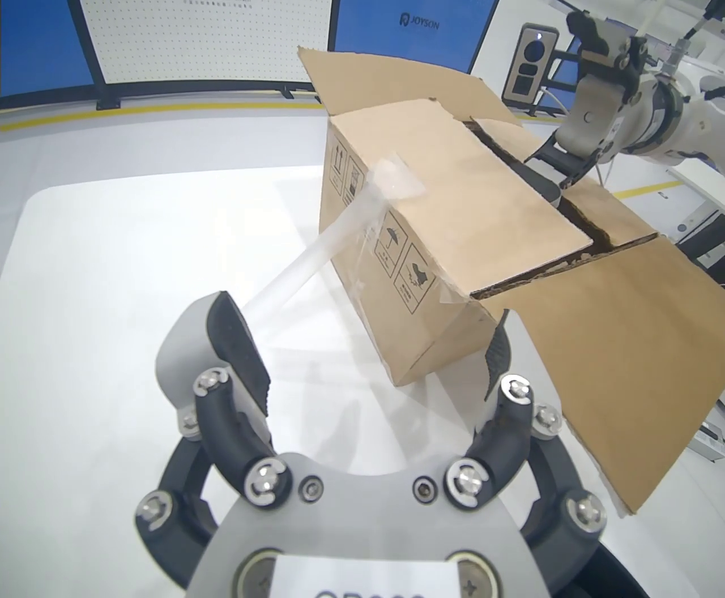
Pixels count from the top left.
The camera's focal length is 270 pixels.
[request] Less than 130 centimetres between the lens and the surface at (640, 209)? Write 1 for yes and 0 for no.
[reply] 0
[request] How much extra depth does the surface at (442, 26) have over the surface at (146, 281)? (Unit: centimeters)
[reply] 178.8 centimetres.
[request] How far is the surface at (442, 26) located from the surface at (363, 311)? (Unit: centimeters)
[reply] 294.1 centimetres.
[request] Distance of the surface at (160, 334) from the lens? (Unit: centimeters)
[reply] 26.8 centimetres.
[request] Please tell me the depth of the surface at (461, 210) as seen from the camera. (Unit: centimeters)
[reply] 19.9 centimetres.
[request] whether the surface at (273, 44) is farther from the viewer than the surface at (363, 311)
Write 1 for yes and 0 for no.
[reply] 1
